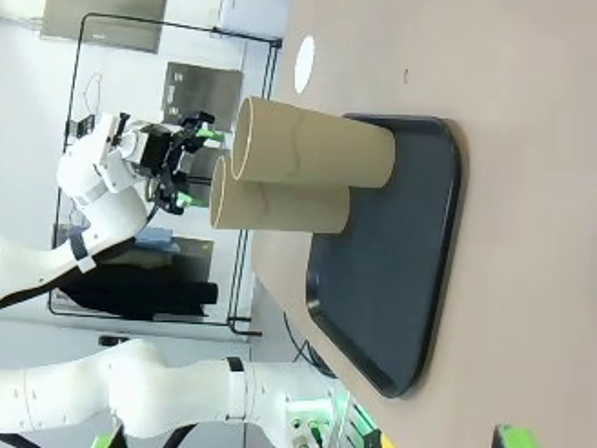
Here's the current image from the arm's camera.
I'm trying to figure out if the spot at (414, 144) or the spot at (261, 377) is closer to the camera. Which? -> the spot at (414, 144)
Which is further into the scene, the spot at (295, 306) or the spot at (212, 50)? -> the spot at (212, 50)
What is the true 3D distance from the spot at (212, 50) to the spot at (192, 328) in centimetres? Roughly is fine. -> about 190 cm
